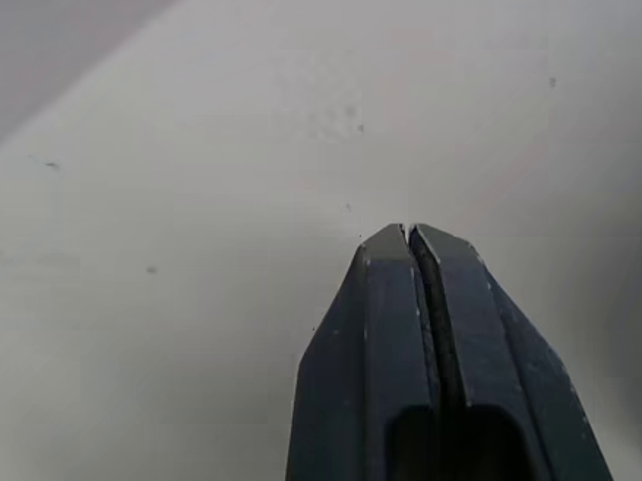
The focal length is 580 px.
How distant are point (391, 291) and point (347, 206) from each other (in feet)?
0.222

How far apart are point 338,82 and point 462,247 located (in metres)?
0.101

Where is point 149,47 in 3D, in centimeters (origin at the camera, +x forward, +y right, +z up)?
(19.8, -5.8, 6.6)

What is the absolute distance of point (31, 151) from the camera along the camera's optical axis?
0.180m

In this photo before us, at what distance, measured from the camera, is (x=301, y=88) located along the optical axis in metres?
0.169

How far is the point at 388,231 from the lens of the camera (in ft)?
0.288

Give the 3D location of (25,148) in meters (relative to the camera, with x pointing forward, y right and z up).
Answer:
(0.181, -0.090, 0.028)

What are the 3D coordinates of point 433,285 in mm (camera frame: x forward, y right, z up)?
(74, 14, -6)

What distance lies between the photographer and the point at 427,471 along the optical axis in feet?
0.212

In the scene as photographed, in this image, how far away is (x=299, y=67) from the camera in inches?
6.86

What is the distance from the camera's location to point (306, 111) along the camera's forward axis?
0.534 feet

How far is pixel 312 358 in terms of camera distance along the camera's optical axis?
6.8cm

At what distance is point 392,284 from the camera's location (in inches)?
2.84

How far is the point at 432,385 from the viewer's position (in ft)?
0.206

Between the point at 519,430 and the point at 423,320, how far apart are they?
1.7cm
